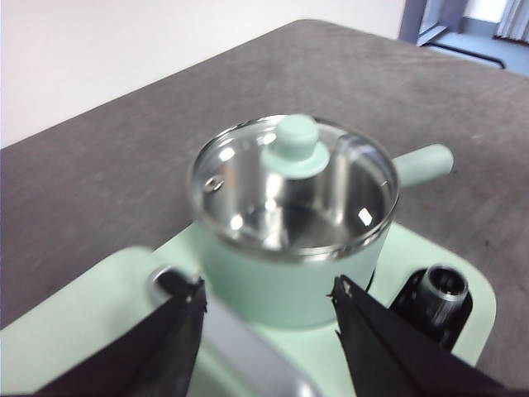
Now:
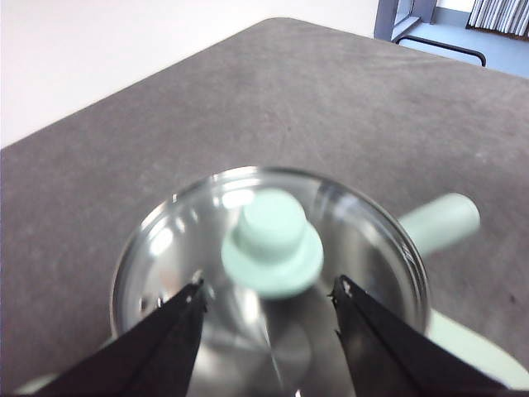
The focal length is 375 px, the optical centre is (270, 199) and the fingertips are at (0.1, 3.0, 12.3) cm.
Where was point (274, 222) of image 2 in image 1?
[298, 130]
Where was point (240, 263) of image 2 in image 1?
[273, 161]
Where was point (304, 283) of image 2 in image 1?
[315, 173]
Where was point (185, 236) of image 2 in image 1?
[240, 157]
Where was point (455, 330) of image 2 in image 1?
[430, 246]
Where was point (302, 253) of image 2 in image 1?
[315, 156]
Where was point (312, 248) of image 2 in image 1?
[321, 154]
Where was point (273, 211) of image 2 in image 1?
[297, 124]
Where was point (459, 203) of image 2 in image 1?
[438, 150]
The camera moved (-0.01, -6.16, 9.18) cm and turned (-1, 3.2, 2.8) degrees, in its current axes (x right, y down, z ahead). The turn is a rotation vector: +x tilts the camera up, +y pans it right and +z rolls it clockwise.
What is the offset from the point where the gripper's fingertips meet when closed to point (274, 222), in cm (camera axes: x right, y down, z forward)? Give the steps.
Same point in image 1: (298, 130)
Lens distortion: small
With the camera's turn undone = (298, 130) rotated by (1, -3.2, -2.8) degrees = (274, 123)
Disparity in y = 123 - 222 = -99 px
Pixels from centre = 123 - 199 = -76 px
Depth = (focal length * move down - pixels from centre * move ahead) / disparity = (375 * (-6.16) - (-76) * 9.18) / (-99) = (-2310 - (-697.68)) / (-99) = -1612.32 / (-99) = 16.3 cm
Right of the camera = (x - centre x) * depth / focal length = (274 - 270) * 16.3 / 375 = 0.2 cm
Down from the camera = (y - centre y) * depth / focal length = (222 - 199) * 16.3 / 375 = 1.0 cm
From the fingertips = (right, down, depth) - fingertips = (0.2, 1.0, 16.3) - (0.1, 3.0, 12.3) = (0.1, -2.0, 4.0) cm
If I closed now, would that point be between the fingertips? no
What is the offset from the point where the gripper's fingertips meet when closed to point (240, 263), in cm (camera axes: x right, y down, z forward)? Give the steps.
Same point in image 1: (273, 161)
Lens distortion: small
With the camera's turn undone = (273, 161) rotated by (1, -3.2, -2.8) degrees = (250, 155)
Disparity in y = 155 - 263 = -108 px
Pixels from centre = 155 - 199 = -44 px
Depth = (focal length * move down - pixels from centre * move ahead) / disparity = (375 * (-6.16) - (-44) * 9.18) / (-108) = (-2310 - (-403.92)) / (-108) = -1906.08 / (-108) = 17.6 cm
Right of the camera = (x - centre x) * depth / focal length = (240 - 270) * 17.6 / 375 = -1.4 cm
Down from the camera = (y - centre y) * depth / focal length = (263 - 199) * 17.6 / 375 = 3.0 cm
From the fingertips = (right, down, depth) - fingertips = (-1.4, 3.0, 17.6) - (0.1, 3.0, 12.3) = (-1.5, 0.0, 5.3) cm
If I closed now, would that point be between the fingertips? no
